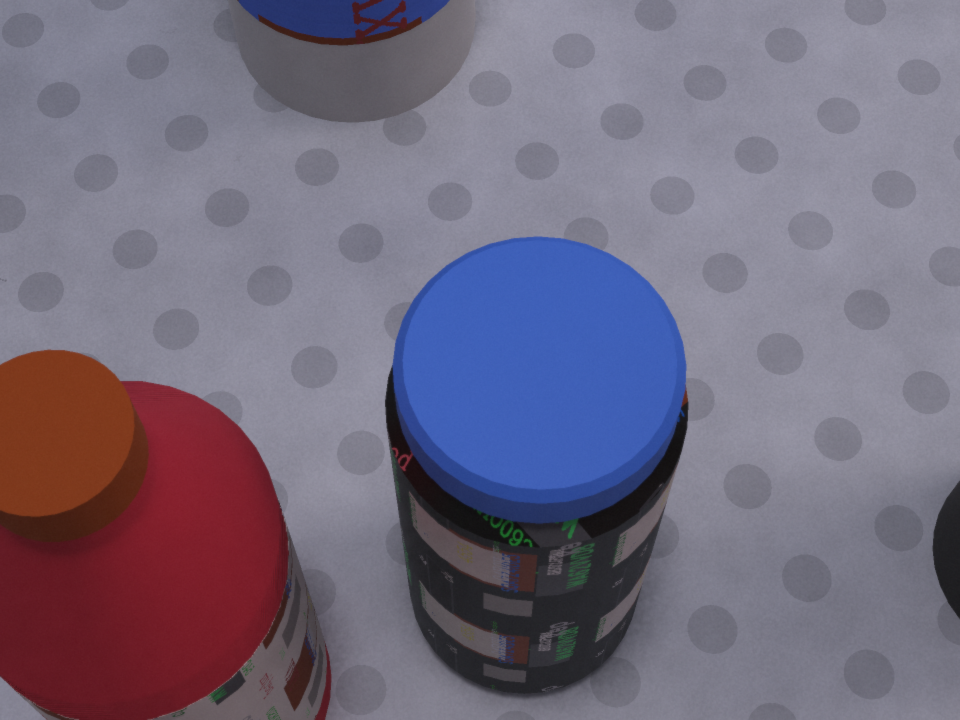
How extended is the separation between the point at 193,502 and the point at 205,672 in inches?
1.43

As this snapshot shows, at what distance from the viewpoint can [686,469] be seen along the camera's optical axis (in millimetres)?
456

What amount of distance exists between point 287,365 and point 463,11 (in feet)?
0.39

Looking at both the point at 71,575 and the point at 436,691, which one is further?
the point at 436,691

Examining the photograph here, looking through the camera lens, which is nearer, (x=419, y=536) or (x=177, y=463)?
(x=177, y=463)

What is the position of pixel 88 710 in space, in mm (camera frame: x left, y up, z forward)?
(75, -67, 313)

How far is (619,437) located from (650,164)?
209 millimetres

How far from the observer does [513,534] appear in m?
0.32

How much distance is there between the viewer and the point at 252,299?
0.48 metres

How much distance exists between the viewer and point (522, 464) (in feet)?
0.99

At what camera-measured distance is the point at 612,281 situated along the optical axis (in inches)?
12.49

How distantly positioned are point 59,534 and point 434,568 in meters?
0.10

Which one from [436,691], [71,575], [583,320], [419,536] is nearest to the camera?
[71,575]

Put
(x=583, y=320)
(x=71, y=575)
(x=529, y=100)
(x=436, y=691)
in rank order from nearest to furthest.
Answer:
(x=71, y=575) < (x=583, y=320) < (x=436, y=691) < (x=529, y=100)

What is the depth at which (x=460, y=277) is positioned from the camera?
318mm

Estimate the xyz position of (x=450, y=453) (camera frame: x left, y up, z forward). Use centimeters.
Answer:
(0.5, -1.7, 30.2)

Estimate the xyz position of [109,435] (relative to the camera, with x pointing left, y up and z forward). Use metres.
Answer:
(0.062, -0.013, 0.272)

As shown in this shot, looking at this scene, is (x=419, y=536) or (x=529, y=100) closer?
(x=419, y=536)

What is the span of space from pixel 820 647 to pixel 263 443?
0.531 feet

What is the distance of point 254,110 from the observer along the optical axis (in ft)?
1.66

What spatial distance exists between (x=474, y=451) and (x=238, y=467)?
0.157ft

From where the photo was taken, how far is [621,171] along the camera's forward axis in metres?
0.50

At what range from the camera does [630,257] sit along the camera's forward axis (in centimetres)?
48.4
